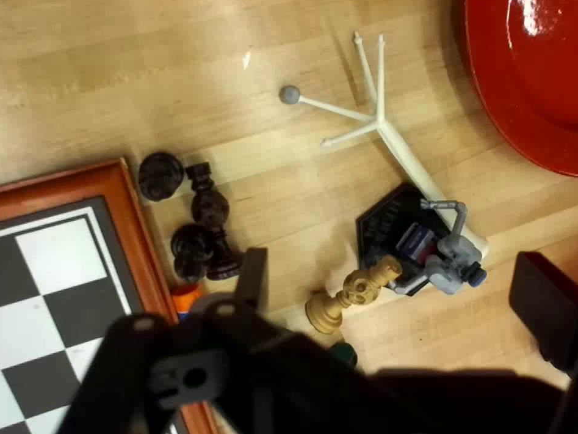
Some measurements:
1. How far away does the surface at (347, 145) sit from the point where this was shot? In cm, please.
32.4 centimeters
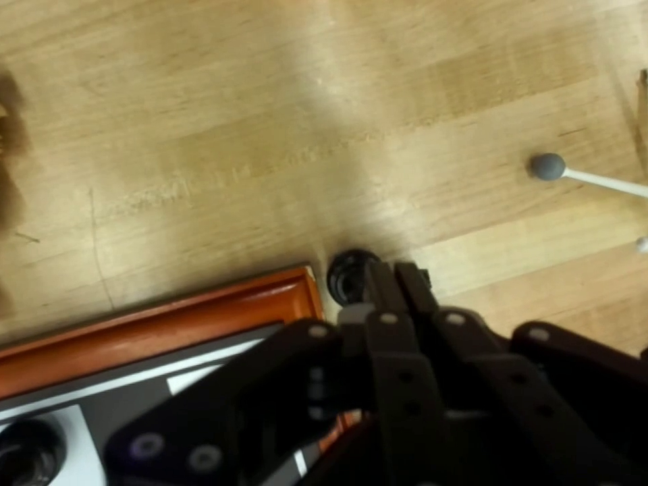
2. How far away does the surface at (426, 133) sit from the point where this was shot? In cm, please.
22.4 centimeters
